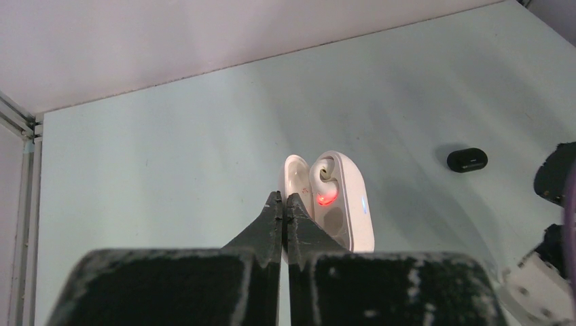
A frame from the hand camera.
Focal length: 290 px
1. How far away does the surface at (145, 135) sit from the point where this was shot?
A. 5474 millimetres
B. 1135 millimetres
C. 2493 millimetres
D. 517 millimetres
D. 517 millimetres
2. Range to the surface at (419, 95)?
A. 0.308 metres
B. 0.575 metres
B. 0.575 metres
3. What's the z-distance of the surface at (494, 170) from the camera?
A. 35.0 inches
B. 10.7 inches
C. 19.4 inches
C. 19.4 inches
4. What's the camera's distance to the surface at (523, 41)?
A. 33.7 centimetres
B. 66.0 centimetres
B. 66.0 centimetres
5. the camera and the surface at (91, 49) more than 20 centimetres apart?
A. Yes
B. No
A. Yes
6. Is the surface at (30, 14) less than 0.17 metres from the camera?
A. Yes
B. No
B. No
